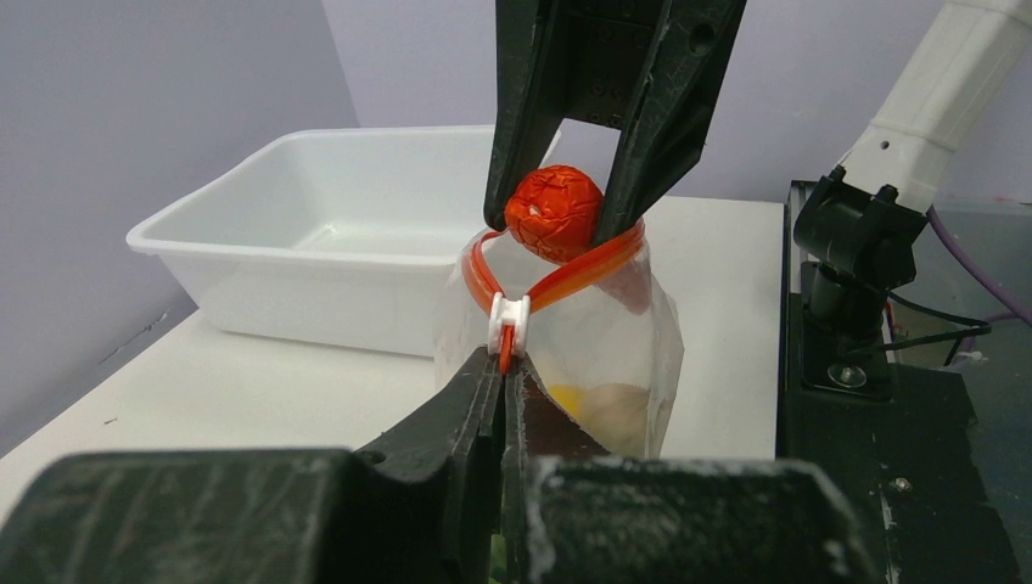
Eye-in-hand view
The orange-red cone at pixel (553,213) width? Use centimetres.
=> Roughly 3.3 cm.
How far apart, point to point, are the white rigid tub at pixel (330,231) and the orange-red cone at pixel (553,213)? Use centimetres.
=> Roughly 69.3 cm.
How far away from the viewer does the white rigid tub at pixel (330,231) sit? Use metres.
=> Roughly 0.807 m.
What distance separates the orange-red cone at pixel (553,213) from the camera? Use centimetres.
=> Roughly 18.9 cm.
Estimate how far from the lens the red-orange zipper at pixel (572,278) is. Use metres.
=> Roughly 0.175 m.
